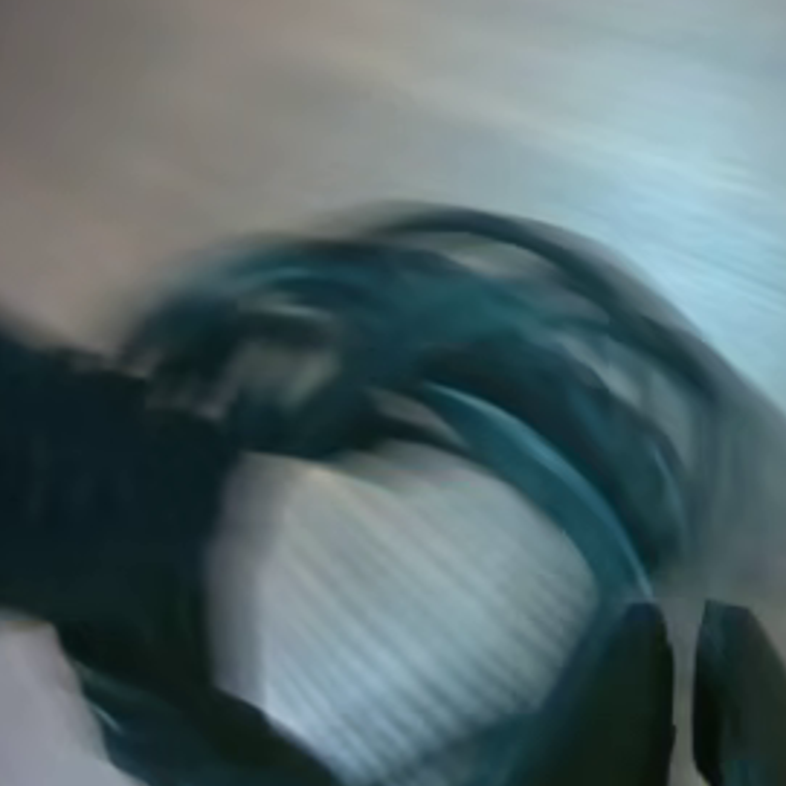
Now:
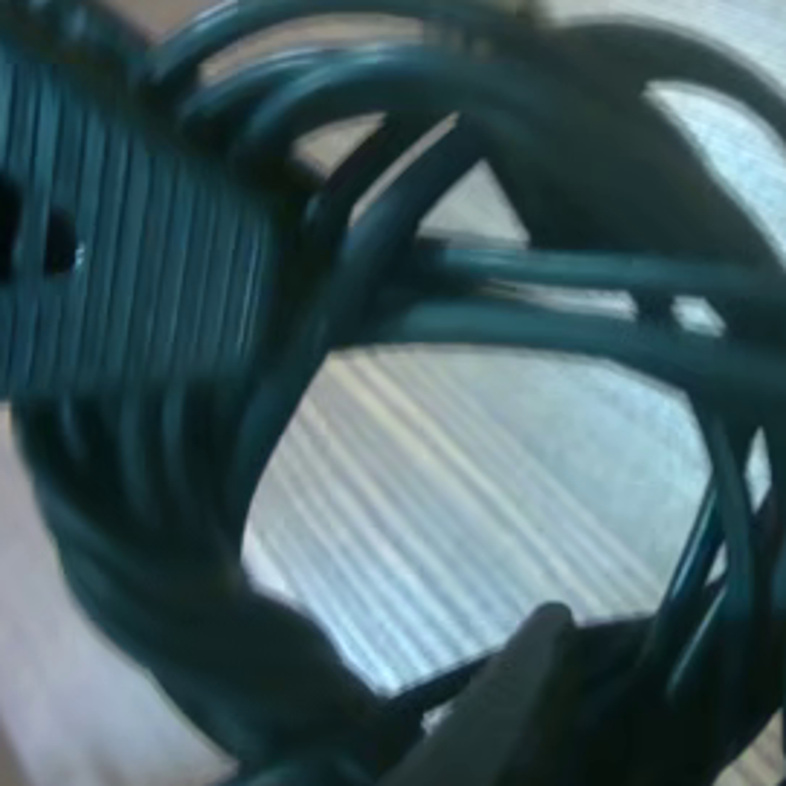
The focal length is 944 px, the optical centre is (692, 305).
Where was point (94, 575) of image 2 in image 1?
moved
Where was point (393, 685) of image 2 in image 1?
[354, 761]
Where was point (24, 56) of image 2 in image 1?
moved
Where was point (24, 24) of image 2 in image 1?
moved
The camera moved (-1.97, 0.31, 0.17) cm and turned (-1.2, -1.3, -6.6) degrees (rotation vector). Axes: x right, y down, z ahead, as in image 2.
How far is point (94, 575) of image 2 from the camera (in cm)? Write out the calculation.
In image 1: it moved, so can't triangulate
Depth by eye ≈ 9.0 cm
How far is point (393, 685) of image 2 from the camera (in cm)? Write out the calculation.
In image 1: (354, 761)
Lens distortion: small
Corrected for the turn = (354, 761) rotated by (1.2, 1.3, 6.6) degrees = (333, 694)
Shift in x = 333 - 393 = -60 px
Pixels from centre = 333 - 692 = -359 px
Depth = (focal length * move right - pixels from centre * move ahead) / shift = (944 * (-1.97) - (-359) * 0.17) / (-60) = (-1859.68 - (-61.03)) / (-60) = -1798.65 / (-60) = 30.0 cm
